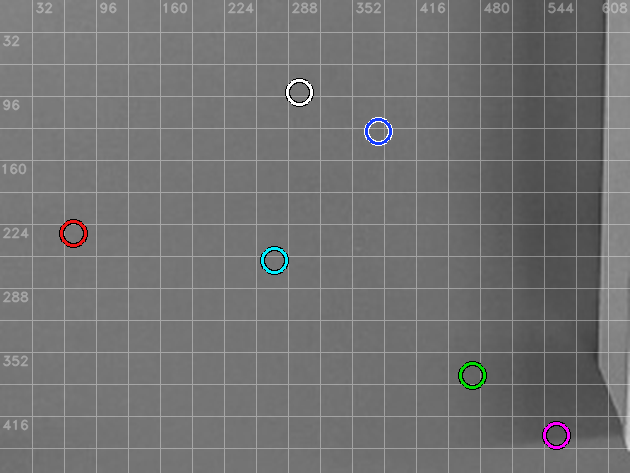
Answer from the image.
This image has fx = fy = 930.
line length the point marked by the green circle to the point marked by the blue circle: 0.165 m.
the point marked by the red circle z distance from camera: 0.579 m.
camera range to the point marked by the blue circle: 0.555 m.
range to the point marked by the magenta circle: 0.591 m.
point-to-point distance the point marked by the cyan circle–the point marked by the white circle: 0.101 m.
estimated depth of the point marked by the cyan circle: 0.573 m.
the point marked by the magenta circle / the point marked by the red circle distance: 0.331 m.
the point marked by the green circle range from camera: 0.585 m.
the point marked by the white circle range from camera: 0.558 m.
